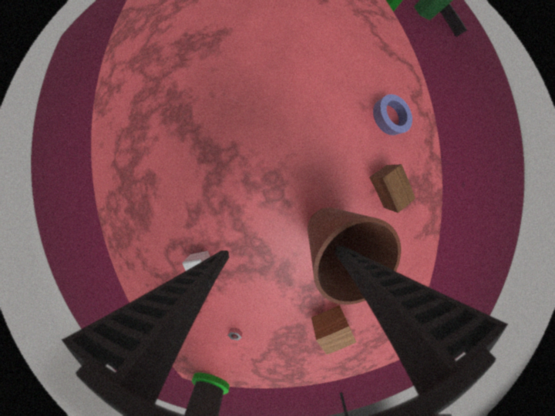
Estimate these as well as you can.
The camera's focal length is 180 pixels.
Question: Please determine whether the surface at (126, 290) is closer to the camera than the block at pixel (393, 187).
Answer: No.

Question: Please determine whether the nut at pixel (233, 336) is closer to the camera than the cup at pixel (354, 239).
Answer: No.

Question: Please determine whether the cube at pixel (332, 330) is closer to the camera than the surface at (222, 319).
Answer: Yes.

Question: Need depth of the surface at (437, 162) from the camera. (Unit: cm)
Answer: 18.9 cm.

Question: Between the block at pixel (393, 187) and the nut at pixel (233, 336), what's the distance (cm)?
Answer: 29.9 cm.

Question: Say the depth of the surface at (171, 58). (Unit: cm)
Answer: 16.4 cm.

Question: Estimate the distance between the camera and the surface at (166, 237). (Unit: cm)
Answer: 20.8 cm.

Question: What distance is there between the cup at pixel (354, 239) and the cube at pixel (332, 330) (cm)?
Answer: 12.3 cm.

